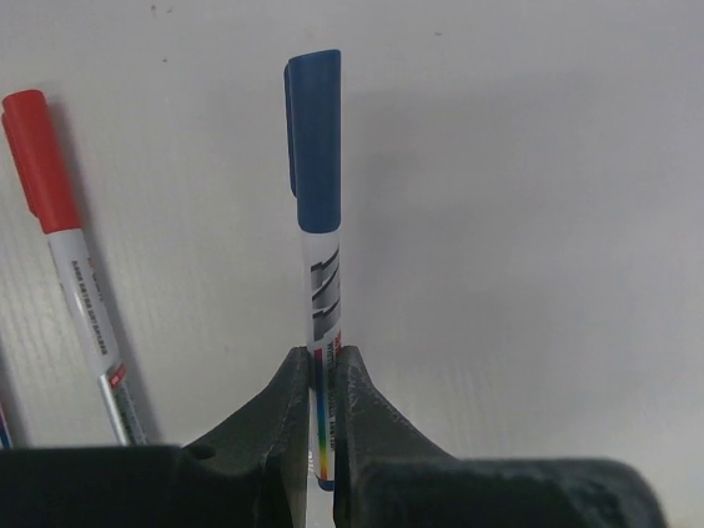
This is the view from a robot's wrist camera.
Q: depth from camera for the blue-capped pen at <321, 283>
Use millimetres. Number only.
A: 125
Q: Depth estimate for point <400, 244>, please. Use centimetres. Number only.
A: 17.7
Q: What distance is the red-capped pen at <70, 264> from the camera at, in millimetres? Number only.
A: 148
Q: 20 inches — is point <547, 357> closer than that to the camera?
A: yes
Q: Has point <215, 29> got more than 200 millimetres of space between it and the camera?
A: no
